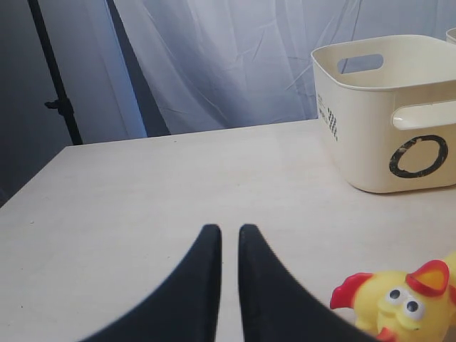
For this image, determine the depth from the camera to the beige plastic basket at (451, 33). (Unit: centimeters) 53.6
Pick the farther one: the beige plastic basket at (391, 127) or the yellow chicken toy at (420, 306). beige plastic basket
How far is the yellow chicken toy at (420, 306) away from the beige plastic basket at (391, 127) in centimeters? 21.5
